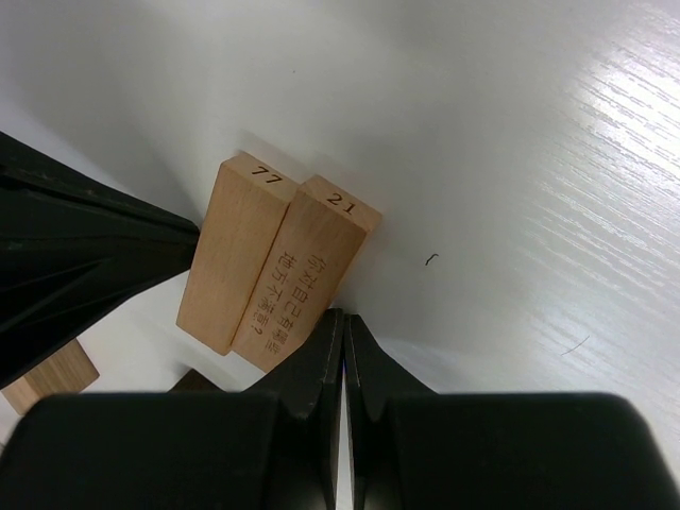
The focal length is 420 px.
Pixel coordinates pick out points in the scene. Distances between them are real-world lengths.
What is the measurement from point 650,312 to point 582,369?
26 millimetres

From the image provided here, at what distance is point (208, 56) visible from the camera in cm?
12.6

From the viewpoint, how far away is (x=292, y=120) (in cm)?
12.5

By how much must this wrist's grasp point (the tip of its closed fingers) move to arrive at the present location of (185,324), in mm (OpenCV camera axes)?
(-59, 3, 10)

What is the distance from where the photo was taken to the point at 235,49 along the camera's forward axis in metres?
0.122

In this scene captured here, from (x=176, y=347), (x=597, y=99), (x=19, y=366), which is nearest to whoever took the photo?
(x=597, y=99)

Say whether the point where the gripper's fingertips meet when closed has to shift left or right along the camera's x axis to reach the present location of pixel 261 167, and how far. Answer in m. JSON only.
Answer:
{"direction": "left", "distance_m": 0.024}

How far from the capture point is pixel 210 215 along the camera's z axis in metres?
0.133

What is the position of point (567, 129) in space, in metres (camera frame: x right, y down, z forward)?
(0.054, -0.032, 0.102)

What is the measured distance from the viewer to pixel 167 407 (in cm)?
3.3

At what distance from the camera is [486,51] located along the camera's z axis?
0.331 ft

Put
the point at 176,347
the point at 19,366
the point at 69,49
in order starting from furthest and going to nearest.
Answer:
the point at 176,347, the point at 69,49, the point at 19,366

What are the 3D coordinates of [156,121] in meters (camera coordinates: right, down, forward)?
(-0.066, -0.048, 0.142)

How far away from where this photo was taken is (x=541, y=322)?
0.412 ft

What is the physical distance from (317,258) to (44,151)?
0.129 metres

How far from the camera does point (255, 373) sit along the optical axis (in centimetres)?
18.2

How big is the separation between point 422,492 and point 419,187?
10.0 centimetres

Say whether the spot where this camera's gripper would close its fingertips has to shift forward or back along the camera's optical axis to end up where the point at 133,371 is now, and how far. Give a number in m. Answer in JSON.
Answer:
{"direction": "forward", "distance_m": 0.066}

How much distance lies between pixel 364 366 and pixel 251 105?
8.6 centimetres

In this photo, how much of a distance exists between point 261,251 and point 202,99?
0.172 ft

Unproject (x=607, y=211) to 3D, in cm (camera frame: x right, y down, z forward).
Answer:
(6.7, -1.2, 10.7)

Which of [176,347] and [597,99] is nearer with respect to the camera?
[597,99]

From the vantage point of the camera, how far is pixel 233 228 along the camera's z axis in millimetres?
133

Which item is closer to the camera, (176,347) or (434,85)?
(434,85)

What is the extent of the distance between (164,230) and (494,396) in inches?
4.92

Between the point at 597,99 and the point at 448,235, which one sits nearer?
the point at 597,99

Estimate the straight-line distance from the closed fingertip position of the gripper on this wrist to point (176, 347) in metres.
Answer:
0.091
